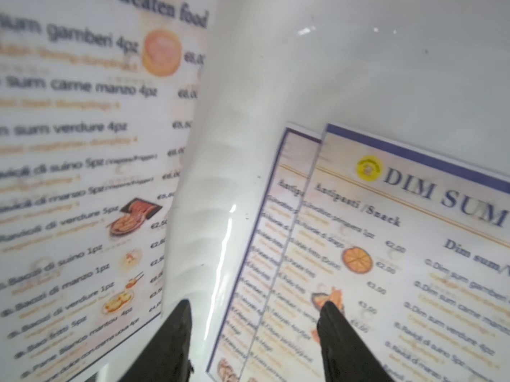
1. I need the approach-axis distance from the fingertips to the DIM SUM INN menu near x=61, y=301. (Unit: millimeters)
29 millimeters
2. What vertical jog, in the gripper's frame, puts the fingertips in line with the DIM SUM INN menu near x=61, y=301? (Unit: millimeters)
35 millimeters down
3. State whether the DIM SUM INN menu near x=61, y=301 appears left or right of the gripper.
left
